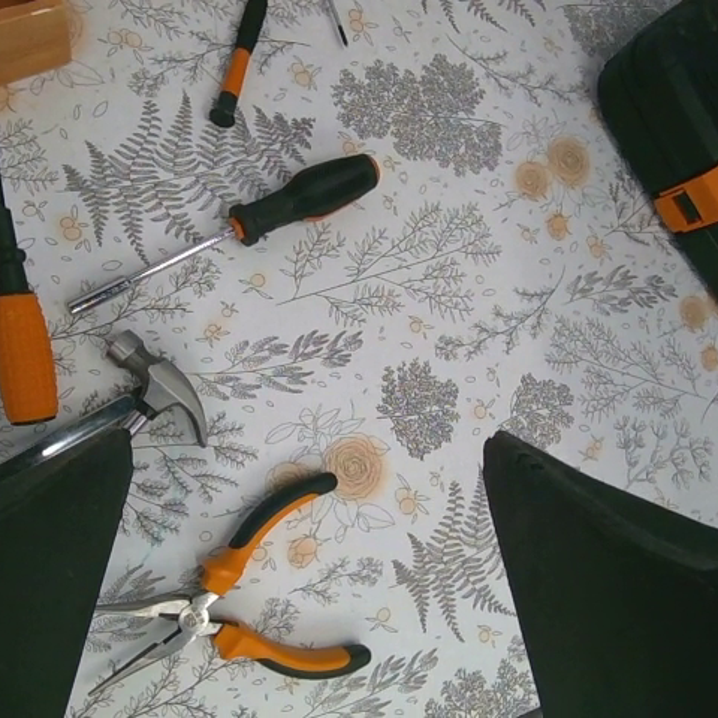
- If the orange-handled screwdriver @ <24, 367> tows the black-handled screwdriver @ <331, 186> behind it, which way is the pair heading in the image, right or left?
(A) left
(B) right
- (A) left
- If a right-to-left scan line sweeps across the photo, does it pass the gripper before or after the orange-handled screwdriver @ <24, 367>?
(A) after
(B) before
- (B) before
